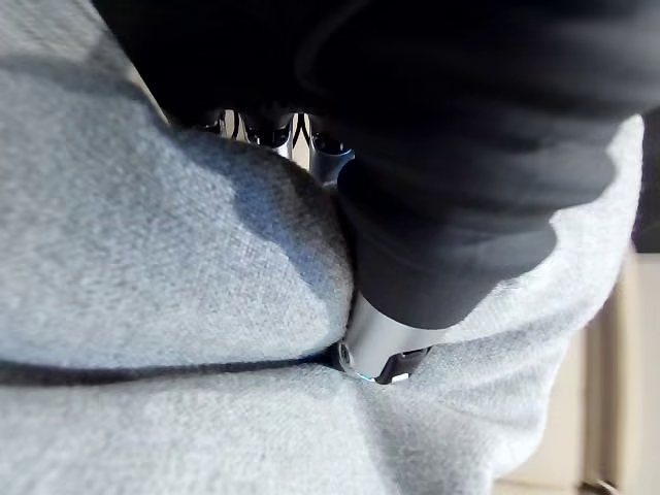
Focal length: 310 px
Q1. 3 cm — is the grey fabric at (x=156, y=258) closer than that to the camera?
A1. No

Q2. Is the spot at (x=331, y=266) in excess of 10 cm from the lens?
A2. No

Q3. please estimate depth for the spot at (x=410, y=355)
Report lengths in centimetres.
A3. 8.0

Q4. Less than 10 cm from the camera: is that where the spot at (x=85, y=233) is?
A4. Yes

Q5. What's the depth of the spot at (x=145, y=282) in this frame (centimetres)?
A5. 6.5

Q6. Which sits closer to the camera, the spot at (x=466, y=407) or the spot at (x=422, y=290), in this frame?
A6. spot at (x=422, y=290)

